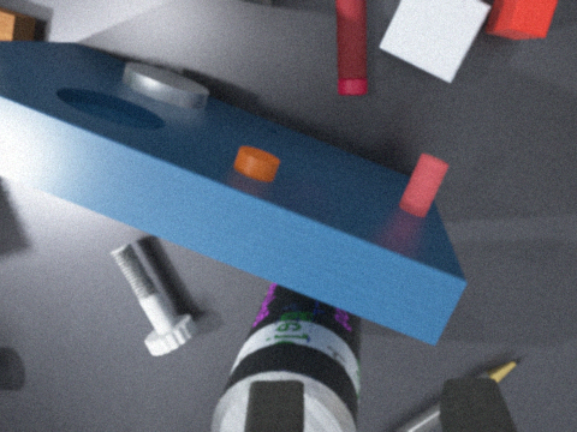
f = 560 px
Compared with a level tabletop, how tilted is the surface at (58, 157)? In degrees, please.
0°.

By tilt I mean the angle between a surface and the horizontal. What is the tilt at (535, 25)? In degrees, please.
1°.

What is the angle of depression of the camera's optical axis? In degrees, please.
72°.

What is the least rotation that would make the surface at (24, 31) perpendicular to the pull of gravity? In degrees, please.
90°.

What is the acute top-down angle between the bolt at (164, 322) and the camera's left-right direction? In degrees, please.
64°.

